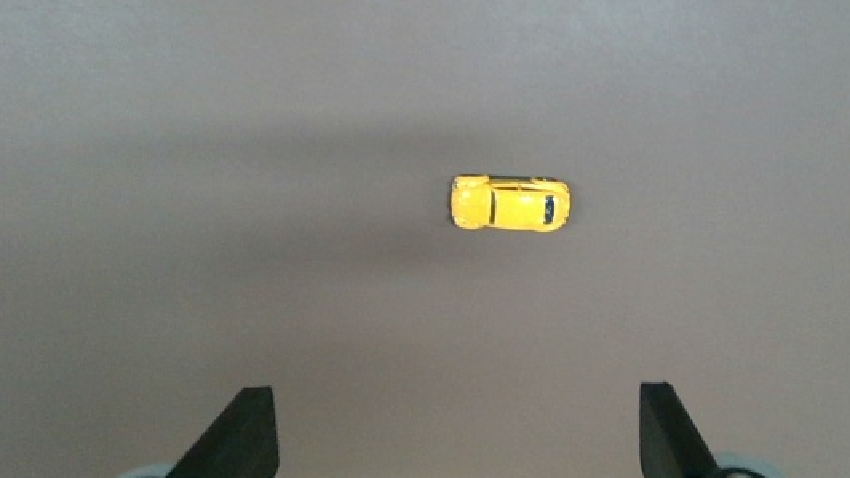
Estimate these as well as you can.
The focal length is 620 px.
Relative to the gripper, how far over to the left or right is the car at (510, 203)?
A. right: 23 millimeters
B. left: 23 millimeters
A. right: 23 millimeters
